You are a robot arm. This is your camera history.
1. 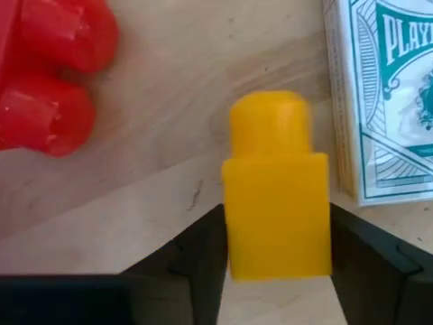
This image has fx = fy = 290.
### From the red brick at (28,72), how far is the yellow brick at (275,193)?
approximately 3.4 in

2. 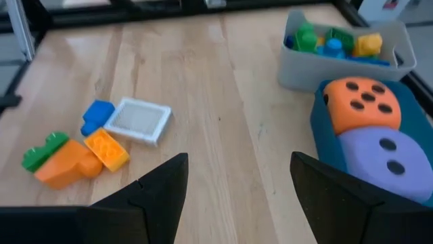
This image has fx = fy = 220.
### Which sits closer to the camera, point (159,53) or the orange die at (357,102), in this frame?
the orange die at (357,102)

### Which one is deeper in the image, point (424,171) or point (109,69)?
point (109,69)

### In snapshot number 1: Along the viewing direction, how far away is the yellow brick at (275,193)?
approximately 3.4 in

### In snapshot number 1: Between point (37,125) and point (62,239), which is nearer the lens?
point (37,125)

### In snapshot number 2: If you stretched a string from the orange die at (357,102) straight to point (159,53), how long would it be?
approximately 15.0 in

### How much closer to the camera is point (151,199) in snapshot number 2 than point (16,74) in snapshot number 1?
1.3 in

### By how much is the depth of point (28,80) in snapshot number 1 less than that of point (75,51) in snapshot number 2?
15.0 in

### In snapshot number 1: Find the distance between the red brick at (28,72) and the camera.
approximately 3.8 in

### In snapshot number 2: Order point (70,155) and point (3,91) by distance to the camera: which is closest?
point (70,155)

